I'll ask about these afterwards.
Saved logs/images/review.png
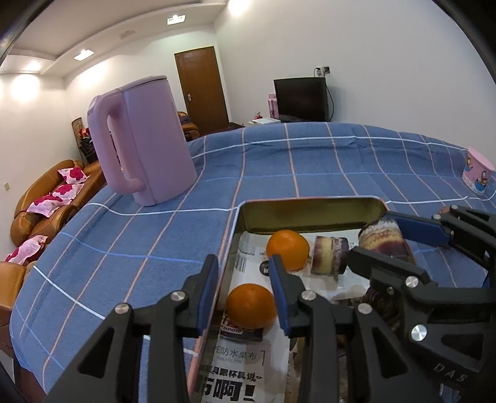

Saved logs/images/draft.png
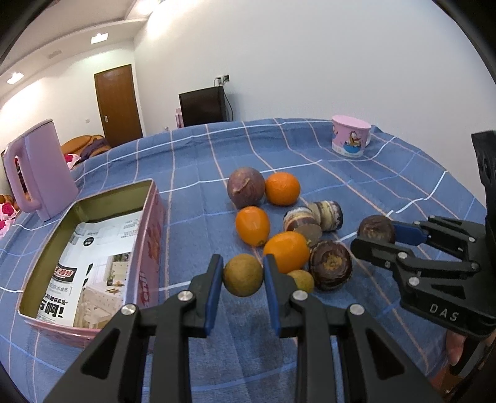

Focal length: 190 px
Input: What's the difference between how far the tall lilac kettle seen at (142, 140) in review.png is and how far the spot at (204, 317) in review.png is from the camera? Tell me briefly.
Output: About 17.6 centimetres.
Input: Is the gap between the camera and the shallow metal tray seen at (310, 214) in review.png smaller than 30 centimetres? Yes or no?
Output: yes
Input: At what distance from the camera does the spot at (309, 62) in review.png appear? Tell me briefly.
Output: About 130.0 centimetres.
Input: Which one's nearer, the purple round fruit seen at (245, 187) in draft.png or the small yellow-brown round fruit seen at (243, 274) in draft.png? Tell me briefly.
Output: Pretty sure it's the small yellow-brown round fruit.
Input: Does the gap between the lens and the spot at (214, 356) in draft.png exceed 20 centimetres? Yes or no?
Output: no
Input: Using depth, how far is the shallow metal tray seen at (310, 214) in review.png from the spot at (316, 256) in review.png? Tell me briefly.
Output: About 5.6 centimetres.
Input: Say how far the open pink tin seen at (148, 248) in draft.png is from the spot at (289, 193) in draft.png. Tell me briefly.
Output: The distance is about 16.7 centimetres.
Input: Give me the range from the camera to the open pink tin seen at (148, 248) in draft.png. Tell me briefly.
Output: Estimated at 15.4 centimetres.
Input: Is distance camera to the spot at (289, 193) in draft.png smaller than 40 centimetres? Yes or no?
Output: yes
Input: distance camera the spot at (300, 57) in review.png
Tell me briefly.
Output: Around 136.0 centimetres.
